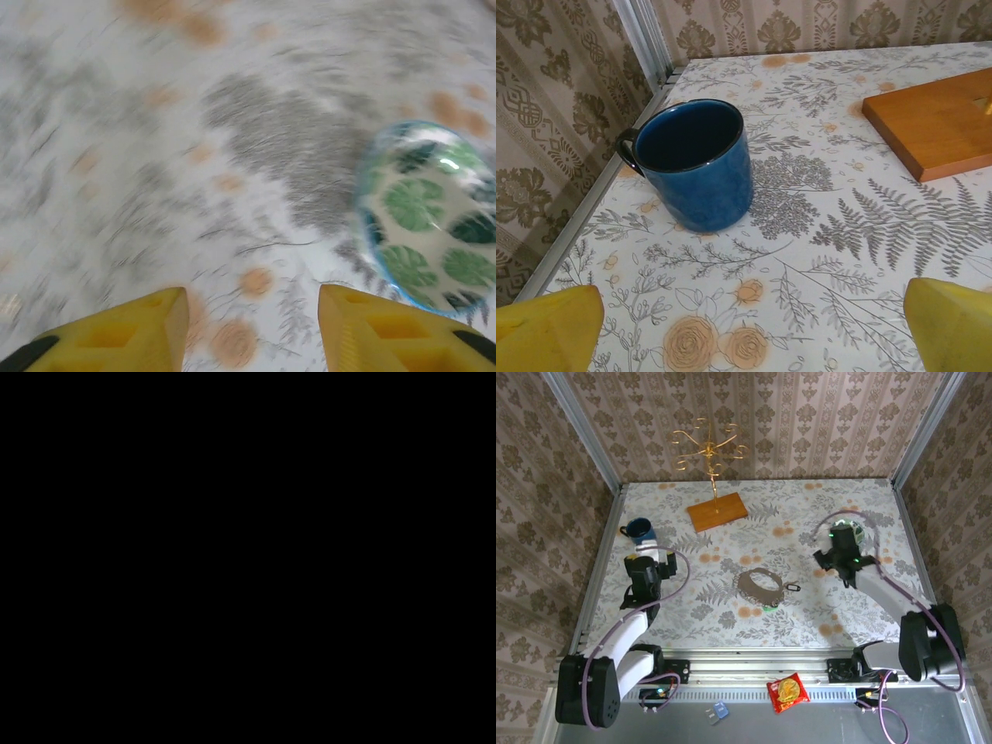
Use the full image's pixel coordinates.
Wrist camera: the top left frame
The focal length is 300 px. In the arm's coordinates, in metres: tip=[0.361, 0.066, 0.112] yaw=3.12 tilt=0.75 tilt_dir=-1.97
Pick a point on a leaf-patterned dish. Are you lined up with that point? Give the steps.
Leaf-patterned dish: pixel (421, 225)
Where the gripper would land if it went straight down: (199, 283)
Offset right in the picture ≈ 0.167 m
Offset up in the picture ≈ 0.037 m
Picture right, in the arm's axes = (cos(yaw), sin(yaw)) = (cos(3.12), sin(3.12)) = (-1.000, 0.022)
Picture up, in the arm's axes = (-sin(yaw), cos(yaw)) = (-0.022, -1.000)
Move = offset right × picture right + offset up × picture up = 0.167 × (-1.000, 0.022) + 0.037 × (-0.022, -1.000) = (-0.168, -0.033) m
Target = tip + move = (0.361, 0.066) + (-0.168, -0.033) = (0.193, 0.033) m
Length of the move = √((-0.168)² + (-0.033)²) = 0.171 m
Lined up (within 0.02 m)? 0.171 ≥ 0.02, so no
